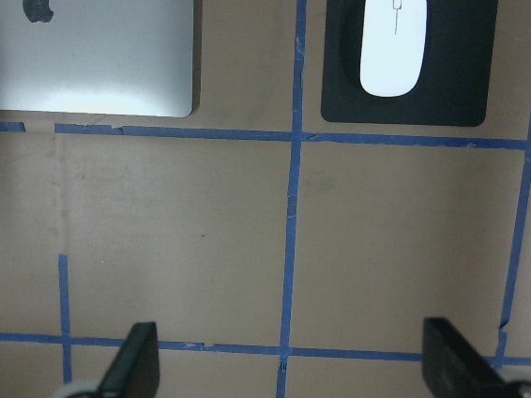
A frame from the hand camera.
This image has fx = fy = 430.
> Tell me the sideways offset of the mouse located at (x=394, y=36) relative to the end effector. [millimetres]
Right: 118 mm
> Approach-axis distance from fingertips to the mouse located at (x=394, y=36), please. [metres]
0.262 m
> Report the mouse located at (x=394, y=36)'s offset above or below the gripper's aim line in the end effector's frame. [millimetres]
Up: 163 mm
